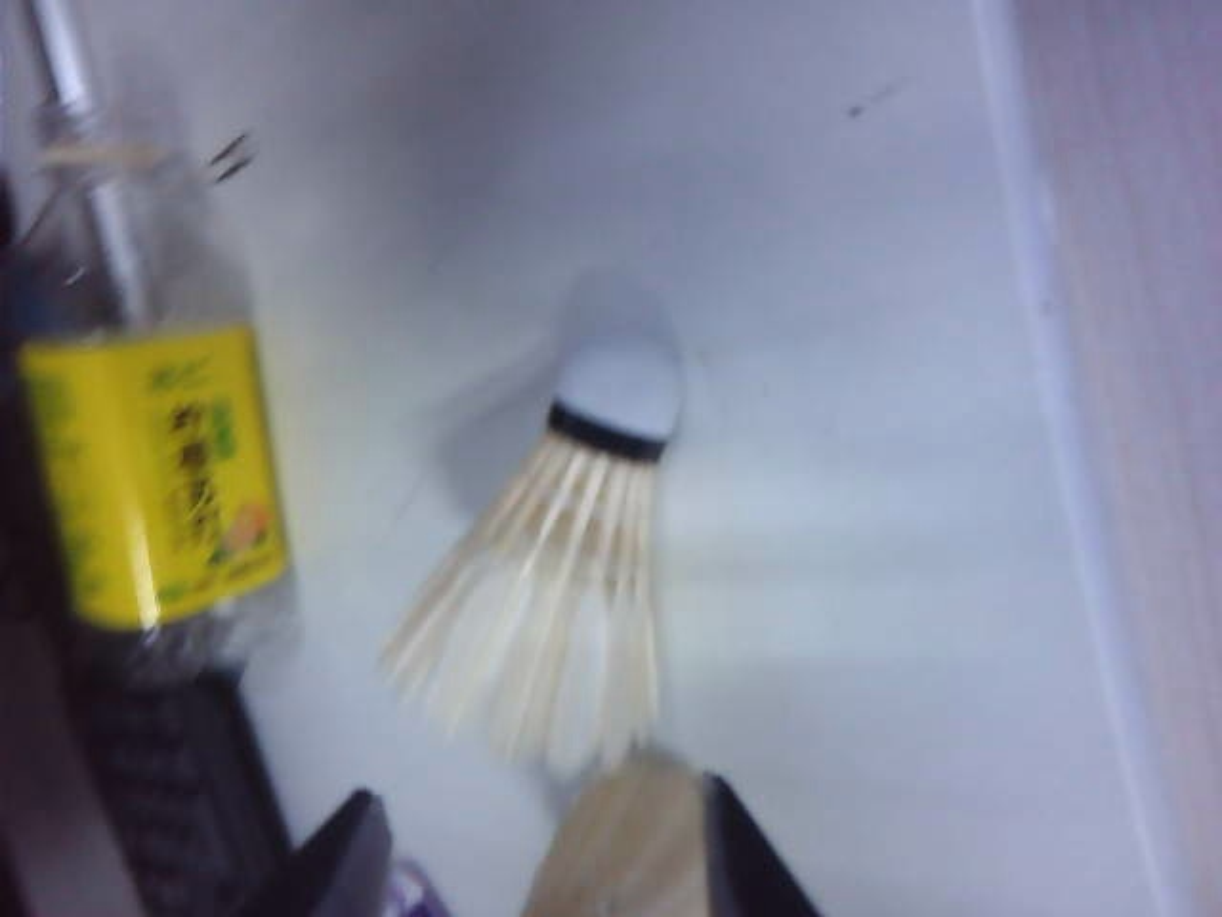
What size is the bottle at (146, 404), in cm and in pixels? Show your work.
Physical size ~ 20.6 cm
Edges: (93, 111), (195, 673)
Size in the image = sqrt((195 - 93)**2 + (673 - 111)**2) = 571 px
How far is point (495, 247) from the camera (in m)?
0.215
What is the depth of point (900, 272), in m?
0.157
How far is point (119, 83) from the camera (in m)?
0.301
